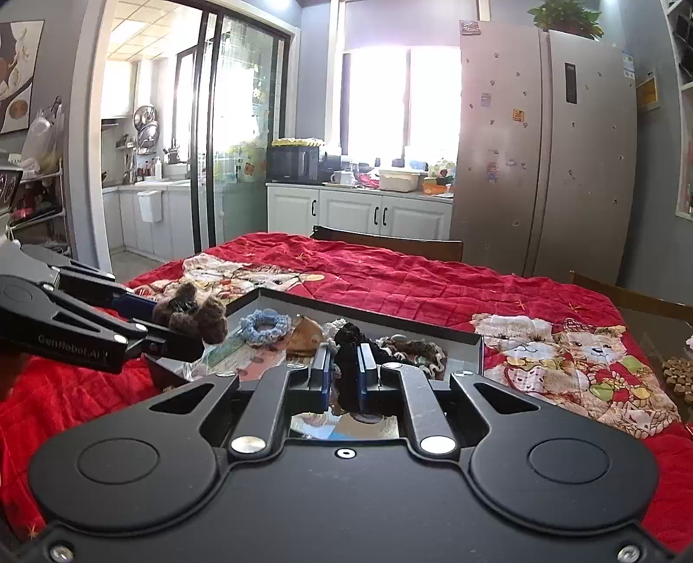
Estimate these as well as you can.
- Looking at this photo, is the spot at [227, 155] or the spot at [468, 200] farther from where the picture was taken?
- The spot at [227, 155] is more distant.
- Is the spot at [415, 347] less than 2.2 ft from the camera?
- yep
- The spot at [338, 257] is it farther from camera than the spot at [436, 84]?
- nope
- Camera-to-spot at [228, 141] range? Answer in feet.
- It's roughly 6.7 ft from the lens.
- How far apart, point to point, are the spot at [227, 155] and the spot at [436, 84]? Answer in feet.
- The distance is about 5.2 ft.
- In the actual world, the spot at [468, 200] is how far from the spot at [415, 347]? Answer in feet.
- approx 4.0 ft
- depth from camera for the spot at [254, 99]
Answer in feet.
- The camera is 7.1 ft from the spot at [254, 99].
